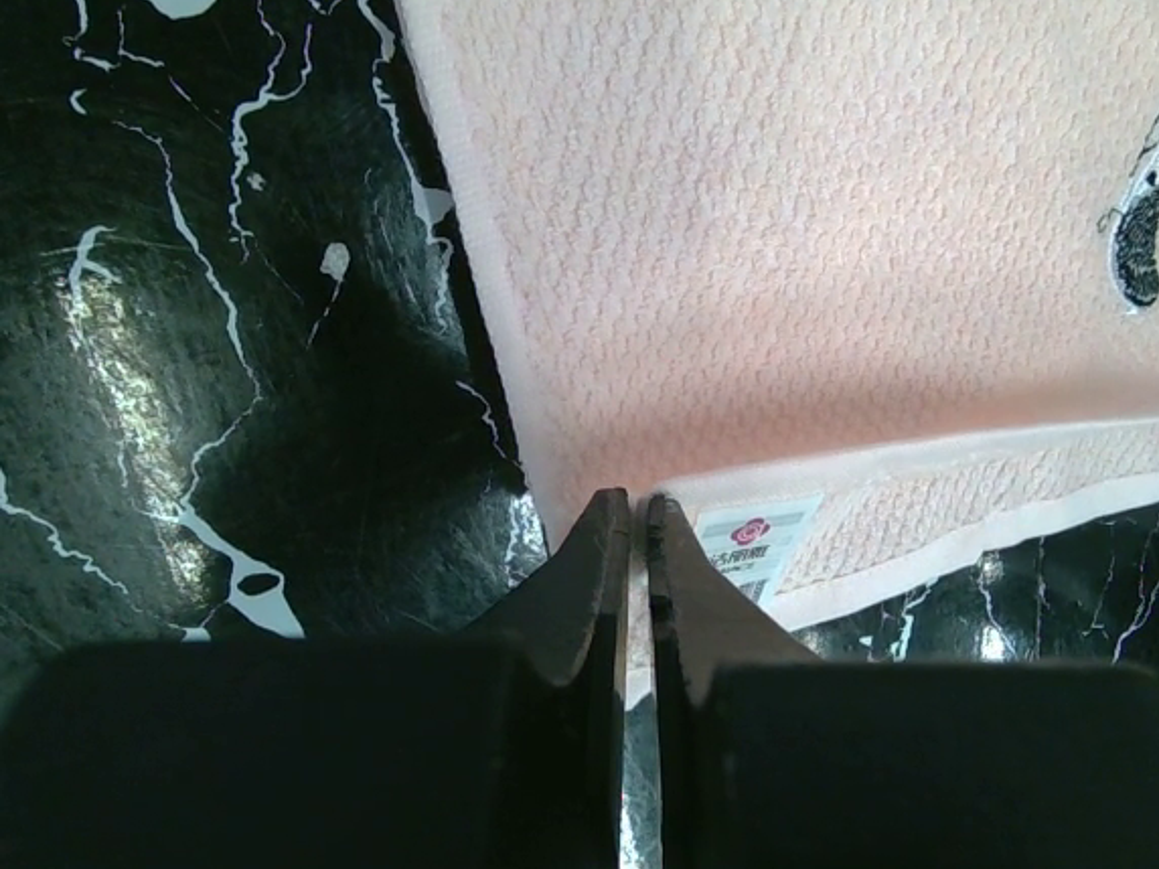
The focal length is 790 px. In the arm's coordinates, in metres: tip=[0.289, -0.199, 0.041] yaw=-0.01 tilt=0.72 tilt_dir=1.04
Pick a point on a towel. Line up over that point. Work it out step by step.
Towel: pixel (880, 238)
Where the gripper would land: (641, 521)
Error right in the image ~ 0.068 m
Error up in the image ~ 0.052 m
Image right, in the arm's axes = (cos(yaw), sin(yaw)) = (cos(-0.01), sin(-0.01)) = (1.000, -0.010)
Image up, in the arm's axes = (-sin(yaw), cos(yaw)) = (0.010, 1.000)
Move = error right * image right + error up * image up = 0.068 * (1.000, -0.010) + 0.052 * (0.010, 1.000) = (0.069, 0.051) m
New position = tip + move = (0.289, -0.199) + (0.069, 0.051) = (0.358, -0.148) m
Distance to move = sqrt(0.069**2 + 0.051**2) = 0.086 m
Lined up before the move (within 0.02 m)? 0.086 >= 0.02, so no
